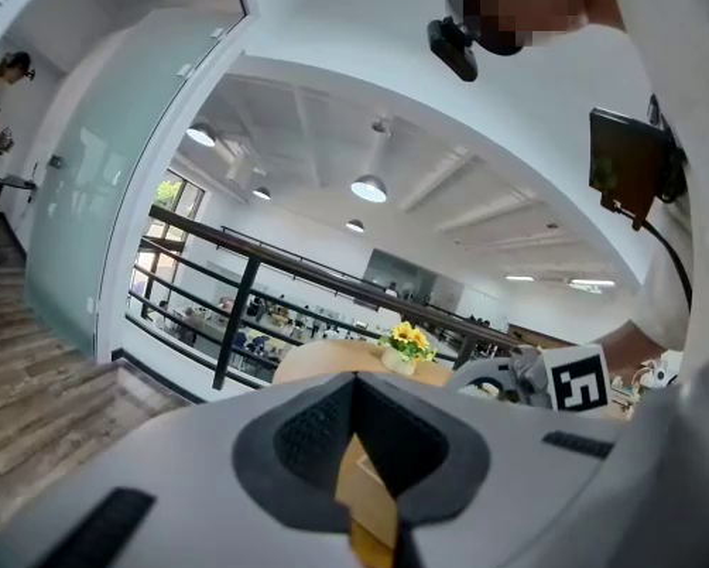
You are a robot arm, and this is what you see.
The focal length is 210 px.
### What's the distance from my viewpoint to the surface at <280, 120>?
The distance from the camera to the surface at <280, 120> is 3.57m.

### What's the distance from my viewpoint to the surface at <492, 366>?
The distance from the camera to the surface at <492, 366> is 0.24m.

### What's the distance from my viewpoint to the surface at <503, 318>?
The distance from the camera to the surface at <503, 318> is 6.37m.

